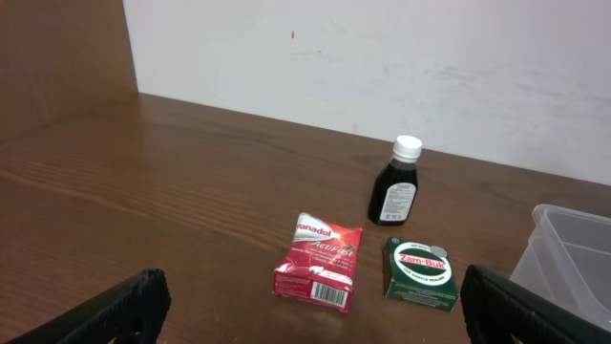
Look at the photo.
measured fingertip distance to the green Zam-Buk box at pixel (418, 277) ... 0.227 m
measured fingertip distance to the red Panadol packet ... 0.180 m
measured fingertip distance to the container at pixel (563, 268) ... 0.221 m
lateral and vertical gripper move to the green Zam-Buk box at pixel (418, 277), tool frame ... 0.103 m to the right / 0.141 m down
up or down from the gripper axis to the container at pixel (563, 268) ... down
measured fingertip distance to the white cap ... 0.271 m
